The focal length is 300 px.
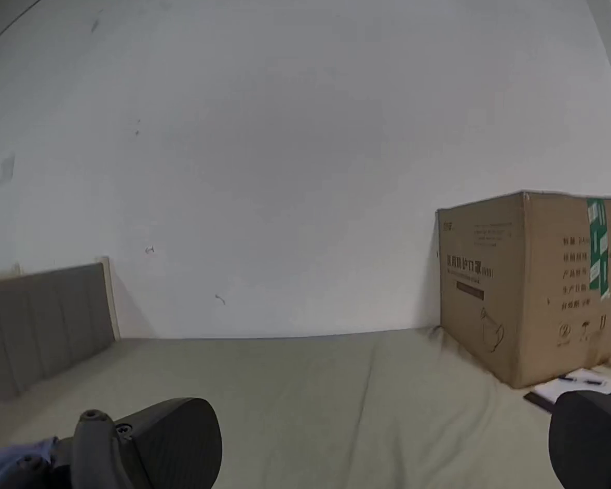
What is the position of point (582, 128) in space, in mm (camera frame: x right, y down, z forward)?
(1455, -686, 1034)

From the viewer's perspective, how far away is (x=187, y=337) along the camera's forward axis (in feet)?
4.025

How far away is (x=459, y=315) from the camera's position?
0.921 metres

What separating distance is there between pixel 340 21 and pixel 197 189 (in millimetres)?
994

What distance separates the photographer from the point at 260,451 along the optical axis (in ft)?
1.557

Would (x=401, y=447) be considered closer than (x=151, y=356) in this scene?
Yes

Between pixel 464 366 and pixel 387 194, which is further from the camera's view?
pixel 387 194

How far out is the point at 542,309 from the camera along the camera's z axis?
20.59 inches

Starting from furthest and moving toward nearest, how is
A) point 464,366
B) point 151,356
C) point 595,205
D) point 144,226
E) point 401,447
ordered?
1. point 144,226
2. point 151,356
3. point 464,366
4. point 595,205
5. point 401,447

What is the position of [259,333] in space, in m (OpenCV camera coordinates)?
(-0.201, 0.364, 1.203)

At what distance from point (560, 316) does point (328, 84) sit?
3.937 feet

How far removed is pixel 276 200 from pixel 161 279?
0.620 m

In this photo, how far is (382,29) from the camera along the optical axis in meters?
1.123

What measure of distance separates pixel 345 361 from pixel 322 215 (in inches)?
22.37

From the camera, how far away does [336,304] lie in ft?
3.857

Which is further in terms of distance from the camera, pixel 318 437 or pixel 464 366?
pixel 464 366

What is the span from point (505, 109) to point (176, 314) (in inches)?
69.98

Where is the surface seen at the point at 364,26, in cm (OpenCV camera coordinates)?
(20.9, -102.2, 113.0)

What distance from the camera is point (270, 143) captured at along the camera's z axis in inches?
46.52

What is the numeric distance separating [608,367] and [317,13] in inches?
70.64

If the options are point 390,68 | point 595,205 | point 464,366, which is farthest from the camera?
point 390,68

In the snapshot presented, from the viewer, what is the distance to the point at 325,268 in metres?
1.178

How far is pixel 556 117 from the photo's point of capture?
1048 millimetres
